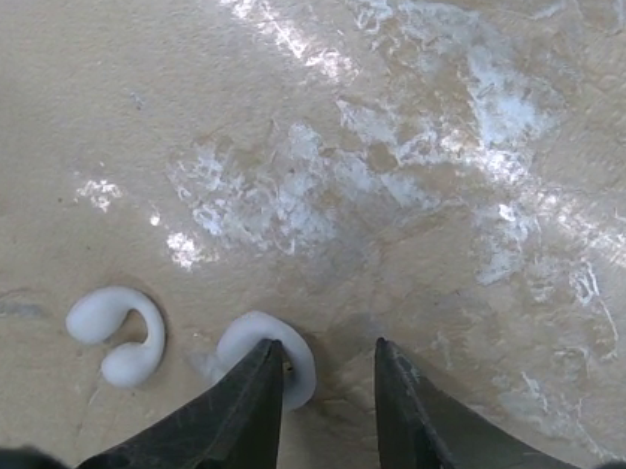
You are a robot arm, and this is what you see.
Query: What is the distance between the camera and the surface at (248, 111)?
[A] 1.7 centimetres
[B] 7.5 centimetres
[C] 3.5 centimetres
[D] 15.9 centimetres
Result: D
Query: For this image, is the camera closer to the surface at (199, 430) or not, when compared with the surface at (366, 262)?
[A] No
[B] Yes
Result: B
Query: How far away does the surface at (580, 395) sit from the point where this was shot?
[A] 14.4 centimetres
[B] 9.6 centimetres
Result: A
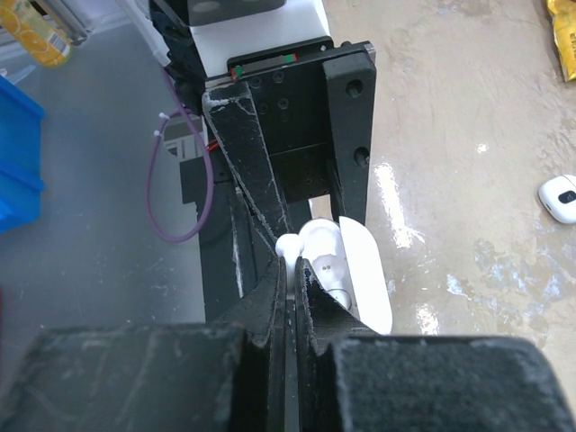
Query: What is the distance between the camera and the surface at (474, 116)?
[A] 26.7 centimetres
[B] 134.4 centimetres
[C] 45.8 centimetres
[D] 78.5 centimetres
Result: C
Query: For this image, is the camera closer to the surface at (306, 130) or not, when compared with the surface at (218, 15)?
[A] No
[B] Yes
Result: A
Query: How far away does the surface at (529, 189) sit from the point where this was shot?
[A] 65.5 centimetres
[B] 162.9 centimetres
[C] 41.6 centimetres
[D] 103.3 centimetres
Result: C
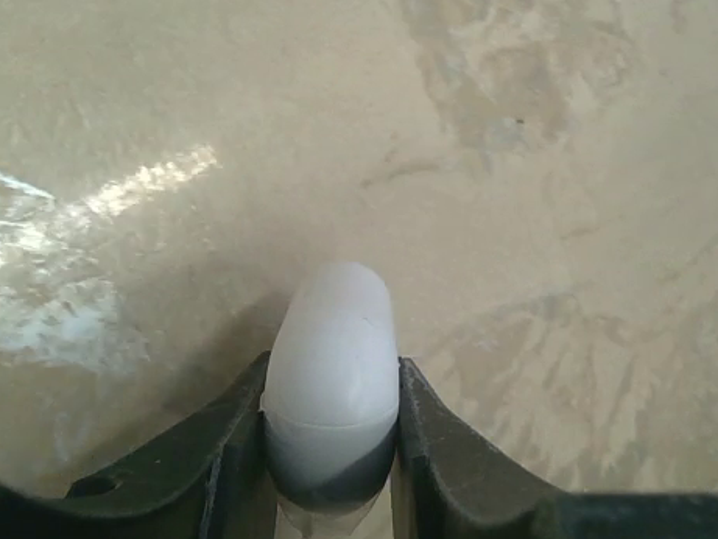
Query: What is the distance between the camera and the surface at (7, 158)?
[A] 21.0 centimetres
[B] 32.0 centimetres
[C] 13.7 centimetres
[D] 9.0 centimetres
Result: C
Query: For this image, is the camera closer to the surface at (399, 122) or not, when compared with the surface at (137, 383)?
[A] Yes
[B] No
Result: B
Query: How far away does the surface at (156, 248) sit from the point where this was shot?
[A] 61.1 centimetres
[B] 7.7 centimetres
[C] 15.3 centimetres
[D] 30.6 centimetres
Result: C
